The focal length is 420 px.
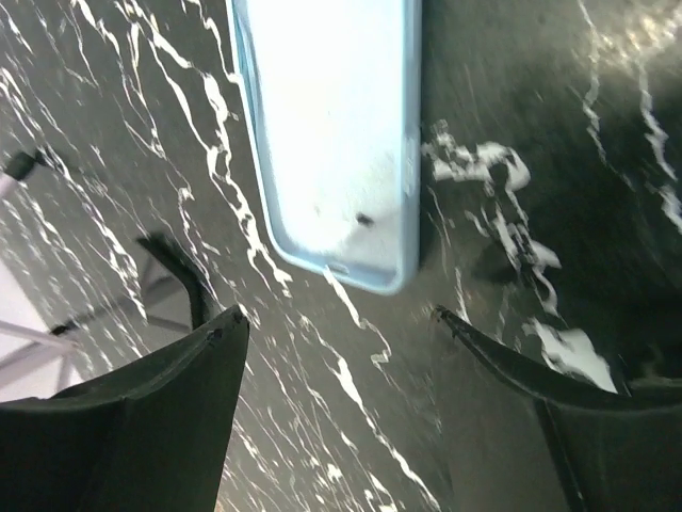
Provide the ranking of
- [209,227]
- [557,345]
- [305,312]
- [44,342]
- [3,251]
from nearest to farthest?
[557,345]
[305,312]
[209,227]
[44,342]
[3,251]

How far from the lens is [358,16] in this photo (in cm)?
13.2

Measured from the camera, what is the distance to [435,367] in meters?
0.136

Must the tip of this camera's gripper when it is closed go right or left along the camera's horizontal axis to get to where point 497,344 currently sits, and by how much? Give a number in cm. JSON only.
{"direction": "right", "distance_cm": 4.1}

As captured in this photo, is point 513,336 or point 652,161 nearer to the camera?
point 652,161

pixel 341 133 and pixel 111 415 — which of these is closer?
pixel 111 415

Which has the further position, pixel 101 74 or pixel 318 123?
pixel 101 74

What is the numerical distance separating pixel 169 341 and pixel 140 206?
13.3 cm

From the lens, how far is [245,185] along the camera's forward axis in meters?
0.213

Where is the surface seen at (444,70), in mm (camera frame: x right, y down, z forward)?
(32, -58, 128)

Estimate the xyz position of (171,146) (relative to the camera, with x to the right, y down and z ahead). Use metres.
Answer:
(-0.099, -0.066, 0.240)

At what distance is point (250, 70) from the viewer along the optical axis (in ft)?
0.563

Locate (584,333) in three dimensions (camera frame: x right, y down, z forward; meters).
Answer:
(0.080, 0.024, 0.137)

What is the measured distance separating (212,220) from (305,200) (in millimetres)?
87

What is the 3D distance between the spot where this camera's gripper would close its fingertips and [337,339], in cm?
7.7

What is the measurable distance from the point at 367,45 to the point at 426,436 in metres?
0.180

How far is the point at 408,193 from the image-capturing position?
147mm

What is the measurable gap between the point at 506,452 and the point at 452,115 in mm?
99

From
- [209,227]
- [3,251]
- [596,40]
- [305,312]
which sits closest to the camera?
[596,40]

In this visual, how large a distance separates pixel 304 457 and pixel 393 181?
0.800 feet

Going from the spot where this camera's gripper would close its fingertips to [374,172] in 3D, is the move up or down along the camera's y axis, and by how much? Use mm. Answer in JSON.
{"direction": "up", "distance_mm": 52}

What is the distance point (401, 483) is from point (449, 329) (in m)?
0.170

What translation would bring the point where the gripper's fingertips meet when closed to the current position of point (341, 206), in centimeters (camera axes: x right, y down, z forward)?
(0.1, -4.2, 2.3)

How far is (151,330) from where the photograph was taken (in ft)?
1.294

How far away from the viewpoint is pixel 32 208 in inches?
18.71

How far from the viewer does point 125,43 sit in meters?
0.225

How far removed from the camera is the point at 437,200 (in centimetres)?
14.9
